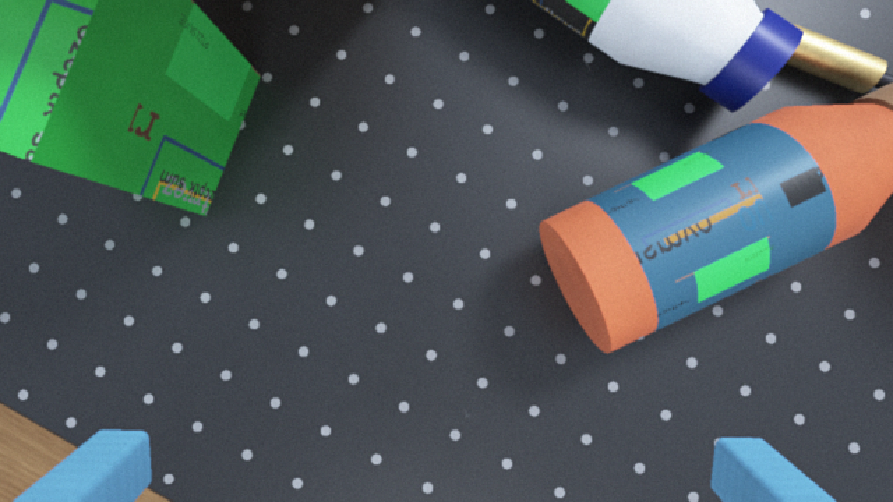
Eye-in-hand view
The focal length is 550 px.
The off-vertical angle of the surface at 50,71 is 90°.
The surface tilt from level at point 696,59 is 64°.
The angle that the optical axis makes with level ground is 85°.
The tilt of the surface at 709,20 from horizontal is 30°.
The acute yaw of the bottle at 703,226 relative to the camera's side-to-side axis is 25°.
